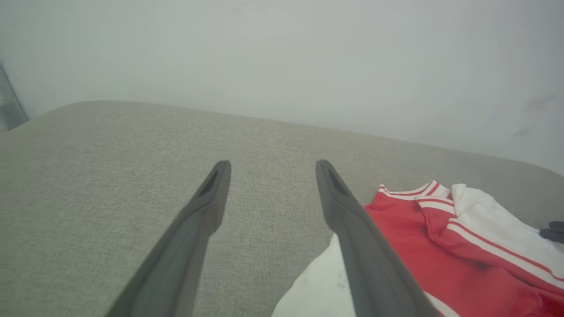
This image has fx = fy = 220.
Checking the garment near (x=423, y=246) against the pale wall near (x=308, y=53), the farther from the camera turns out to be the pale wall.
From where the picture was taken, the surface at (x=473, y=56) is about 49.1 centimeters away.
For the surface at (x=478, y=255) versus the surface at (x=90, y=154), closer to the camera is the surface at (x=478, y=255).
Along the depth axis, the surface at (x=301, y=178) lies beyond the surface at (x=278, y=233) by 6.8 centimeters.
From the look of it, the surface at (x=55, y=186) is 20.9 centimeters from the camera.
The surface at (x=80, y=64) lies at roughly 51.4 centimeters from the camera.
